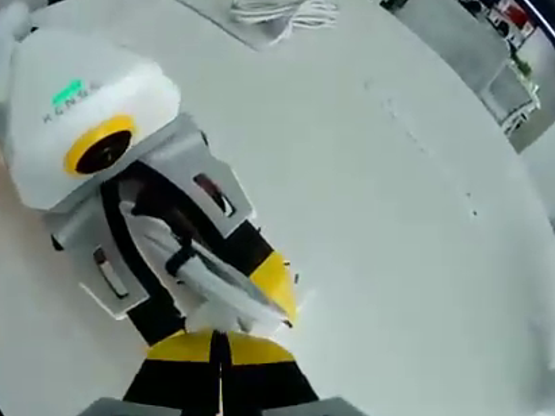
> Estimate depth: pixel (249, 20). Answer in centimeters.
about 36.8 centimeters
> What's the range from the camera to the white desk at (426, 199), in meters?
about 0.344 meters
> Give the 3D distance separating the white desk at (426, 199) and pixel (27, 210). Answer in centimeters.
about 44.0 centimeters
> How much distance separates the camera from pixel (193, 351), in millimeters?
about 89 millimeters
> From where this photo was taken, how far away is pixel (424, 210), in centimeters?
about 33.3 centimeters
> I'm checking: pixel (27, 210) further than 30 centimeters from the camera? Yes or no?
no
